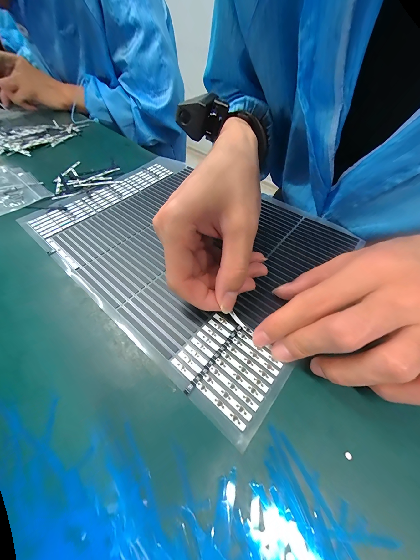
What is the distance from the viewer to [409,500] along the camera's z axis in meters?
0.105

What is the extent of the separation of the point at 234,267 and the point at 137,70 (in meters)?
0.539

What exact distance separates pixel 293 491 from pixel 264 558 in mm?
28

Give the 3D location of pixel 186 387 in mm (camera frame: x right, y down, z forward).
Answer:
(-15, 69, 135)

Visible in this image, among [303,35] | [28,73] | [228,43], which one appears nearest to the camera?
[303,35]

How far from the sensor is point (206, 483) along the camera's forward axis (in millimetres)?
110

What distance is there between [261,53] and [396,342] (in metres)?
0.282

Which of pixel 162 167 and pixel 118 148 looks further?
pixel 118 148

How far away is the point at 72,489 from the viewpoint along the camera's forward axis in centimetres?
11.4

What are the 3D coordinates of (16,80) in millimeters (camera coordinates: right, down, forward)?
(-404, -417, 438)

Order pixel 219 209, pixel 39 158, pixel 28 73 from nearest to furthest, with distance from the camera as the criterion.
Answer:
pixel 219 209 → pixel 39 158 → pixel 28 73

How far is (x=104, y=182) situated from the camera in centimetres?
28.7

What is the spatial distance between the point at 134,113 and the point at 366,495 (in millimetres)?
672

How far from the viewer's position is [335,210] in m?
0.231

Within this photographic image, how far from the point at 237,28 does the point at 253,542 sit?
0.401 m

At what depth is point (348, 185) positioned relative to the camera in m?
0.208

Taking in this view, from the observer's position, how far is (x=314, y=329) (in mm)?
122

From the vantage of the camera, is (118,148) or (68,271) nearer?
(68,271)

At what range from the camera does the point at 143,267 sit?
0.202 m

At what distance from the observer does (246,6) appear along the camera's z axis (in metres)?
0.187

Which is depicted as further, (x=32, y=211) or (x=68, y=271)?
(x=32, y=211)

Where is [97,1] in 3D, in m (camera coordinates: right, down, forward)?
(-0.193, -0.477, 0.359)

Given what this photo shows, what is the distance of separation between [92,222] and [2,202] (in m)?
0.120
